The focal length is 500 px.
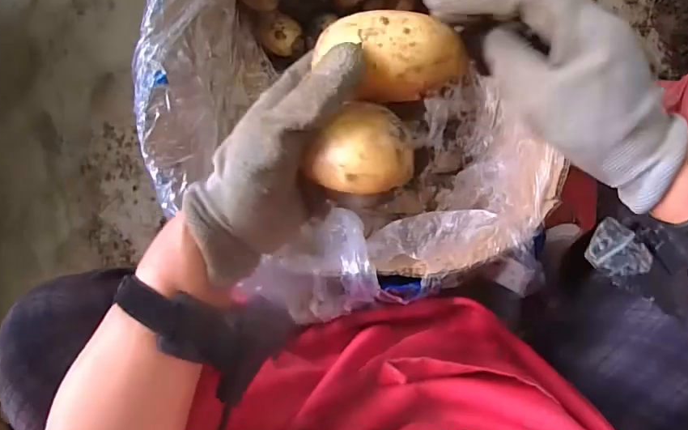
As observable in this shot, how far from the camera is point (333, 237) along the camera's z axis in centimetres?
52.5

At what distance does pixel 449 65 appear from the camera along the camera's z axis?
0.25 m

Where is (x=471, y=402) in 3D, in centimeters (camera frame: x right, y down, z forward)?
(8.6, 13.0, 31.8)

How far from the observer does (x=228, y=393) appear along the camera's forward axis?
1.050 ft

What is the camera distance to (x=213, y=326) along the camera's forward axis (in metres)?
0.29

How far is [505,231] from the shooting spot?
444 mm

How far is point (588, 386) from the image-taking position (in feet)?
1.22

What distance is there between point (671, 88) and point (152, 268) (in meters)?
0.70

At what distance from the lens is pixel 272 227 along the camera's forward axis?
0.922ft

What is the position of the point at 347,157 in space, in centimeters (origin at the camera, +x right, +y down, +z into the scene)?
(0.1, -3.0, 25.8)

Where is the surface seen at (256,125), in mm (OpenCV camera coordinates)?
(-47, -48, 260)

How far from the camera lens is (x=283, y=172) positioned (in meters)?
0.27

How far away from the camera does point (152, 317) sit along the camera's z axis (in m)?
0.27
